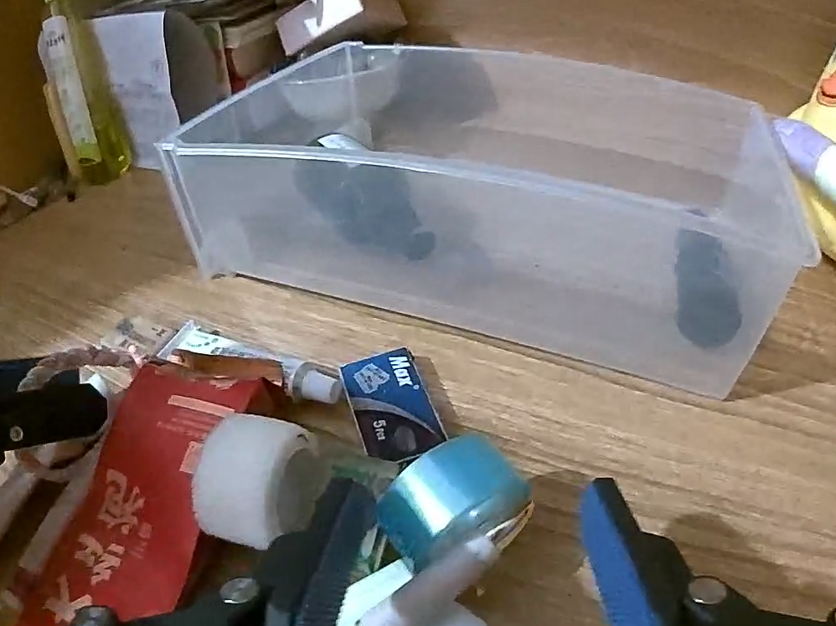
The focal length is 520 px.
If the photo were rotated 180 degrees, would the red packet @ (122, 554) be to the left or right of the teal tape roll @ (461, 490)?
A. left
B. right
B
Suppose the frame gets spun around a half turn. Would the red packet @ (122, 554) then be to the right or left of the white tape roll @ (257, 490)?
A. right
B. left
A
From the camera's view, can you rule out the white tape roll @ (257, 490) being to the left of the teal tape roll @ (461, 490)?
A. yes
B. no
B
